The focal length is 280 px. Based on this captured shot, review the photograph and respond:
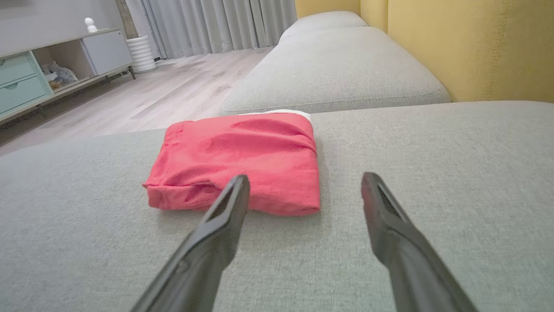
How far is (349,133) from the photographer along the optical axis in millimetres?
357

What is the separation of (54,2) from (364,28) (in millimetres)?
2760

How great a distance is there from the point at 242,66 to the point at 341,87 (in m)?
2.27

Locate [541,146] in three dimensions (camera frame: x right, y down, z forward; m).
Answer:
(0.287, -0.010, 0.272)

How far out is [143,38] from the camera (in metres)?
3.13

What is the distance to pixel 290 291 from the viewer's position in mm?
186

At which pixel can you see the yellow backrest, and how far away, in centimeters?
(504, 13), 44.8 centimeters

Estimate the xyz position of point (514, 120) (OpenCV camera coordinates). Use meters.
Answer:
(0.311, -0.047, 0.333)

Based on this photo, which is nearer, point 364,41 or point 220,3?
point 364,41

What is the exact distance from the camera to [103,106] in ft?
7.39

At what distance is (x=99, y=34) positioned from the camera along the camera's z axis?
2.54m

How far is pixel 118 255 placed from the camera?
0.24m

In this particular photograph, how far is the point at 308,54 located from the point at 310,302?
2.772 ft

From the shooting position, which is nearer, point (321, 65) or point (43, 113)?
point (321, 65)

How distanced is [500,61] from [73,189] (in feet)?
2.34

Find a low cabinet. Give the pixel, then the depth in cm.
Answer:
(8, 81), 185.5 cm

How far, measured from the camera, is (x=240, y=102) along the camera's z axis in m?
0.68

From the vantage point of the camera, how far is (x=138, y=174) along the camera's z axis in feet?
1.15

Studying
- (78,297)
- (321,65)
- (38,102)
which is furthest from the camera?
(38,102)

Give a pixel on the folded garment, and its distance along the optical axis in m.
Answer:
(239,160), 0.261 m
